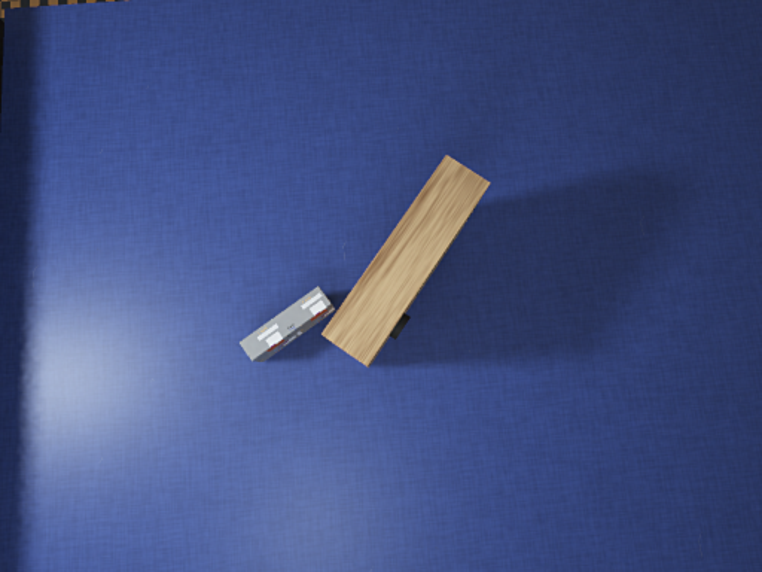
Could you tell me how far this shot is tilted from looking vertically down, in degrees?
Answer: 10°
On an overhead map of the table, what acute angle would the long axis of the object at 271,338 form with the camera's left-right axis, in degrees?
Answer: 36°
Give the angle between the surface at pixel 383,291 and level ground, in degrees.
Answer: 0°
